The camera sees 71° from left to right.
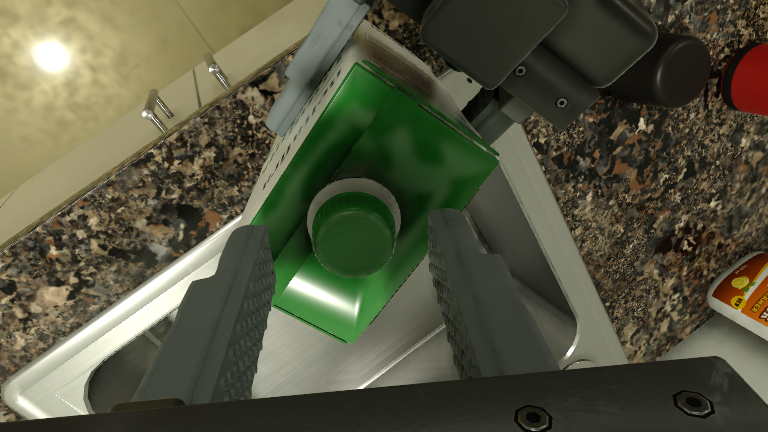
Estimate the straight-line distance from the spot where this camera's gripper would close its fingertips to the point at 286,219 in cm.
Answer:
3.0

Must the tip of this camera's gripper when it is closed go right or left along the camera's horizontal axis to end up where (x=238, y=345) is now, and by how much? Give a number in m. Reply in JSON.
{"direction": "left", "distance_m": 0.020}

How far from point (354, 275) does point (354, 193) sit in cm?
2.6

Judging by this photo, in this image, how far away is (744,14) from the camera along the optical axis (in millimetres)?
593

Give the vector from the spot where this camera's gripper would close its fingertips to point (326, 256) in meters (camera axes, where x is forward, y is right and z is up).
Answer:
(0.005, -0.008, -0.004)

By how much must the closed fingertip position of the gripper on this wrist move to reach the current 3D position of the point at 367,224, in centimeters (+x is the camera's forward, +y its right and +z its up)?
(0.1, 0.5, 0.6)

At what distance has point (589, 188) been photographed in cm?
60.8

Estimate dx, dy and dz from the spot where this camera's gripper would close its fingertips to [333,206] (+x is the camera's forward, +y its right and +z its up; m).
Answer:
(0.002, -0.005, 0.012)

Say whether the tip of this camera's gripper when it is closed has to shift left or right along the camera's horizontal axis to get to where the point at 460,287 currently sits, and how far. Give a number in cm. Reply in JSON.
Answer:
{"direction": "right", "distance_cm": 2.7}

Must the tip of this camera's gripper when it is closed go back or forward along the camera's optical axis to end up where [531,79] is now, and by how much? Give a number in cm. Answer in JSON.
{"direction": "forward", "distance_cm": 3.4}

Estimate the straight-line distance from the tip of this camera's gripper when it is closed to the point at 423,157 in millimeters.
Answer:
38

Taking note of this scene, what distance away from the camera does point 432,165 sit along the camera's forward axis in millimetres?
176

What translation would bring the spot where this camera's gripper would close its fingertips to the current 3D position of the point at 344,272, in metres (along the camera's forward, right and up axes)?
(0.008, -0.002, -0.009)

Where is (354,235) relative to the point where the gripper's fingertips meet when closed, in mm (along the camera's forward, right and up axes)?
(3, 1, 3)

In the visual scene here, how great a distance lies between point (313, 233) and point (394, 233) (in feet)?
0.083

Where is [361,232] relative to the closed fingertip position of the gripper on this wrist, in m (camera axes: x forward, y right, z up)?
(0.002, 0.003, 0.004)

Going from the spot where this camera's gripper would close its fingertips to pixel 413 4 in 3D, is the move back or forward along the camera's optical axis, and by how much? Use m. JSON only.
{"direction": "forward", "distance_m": 0.022}

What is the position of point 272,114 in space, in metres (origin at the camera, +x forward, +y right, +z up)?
(0.239, -0.049, 0.045)

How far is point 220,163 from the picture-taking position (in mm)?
462

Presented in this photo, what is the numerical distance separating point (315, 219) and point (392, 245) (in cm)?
2.6
